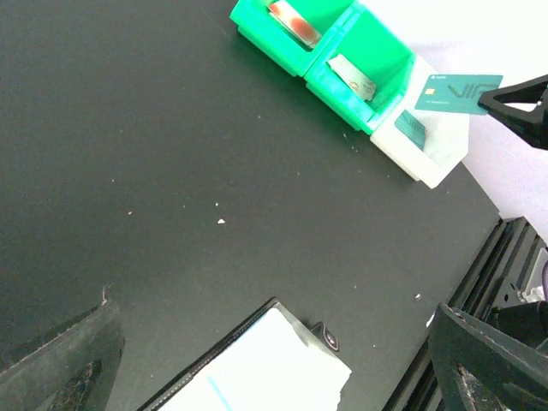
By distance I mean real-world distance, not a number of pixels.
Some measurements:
The distance of the spot at pixel (428, 28) from the spot at pixel (217, 69) is about eighteen inches.
Looking at the spot at pixel (217, 69) and the spot at pixel (324, 332), the one further back is the spot at pixel (217, 69).
Seen from the camera, the spot at pixel (428, 28) lies at a depth of twenty-five inches.
The distance from the camera to the spot at pixel (527, 304) comes out to sixteen inches.
The spot at pixel (85, 132) lies at a distance from the spot at pixel (23, 145) of about two inches.
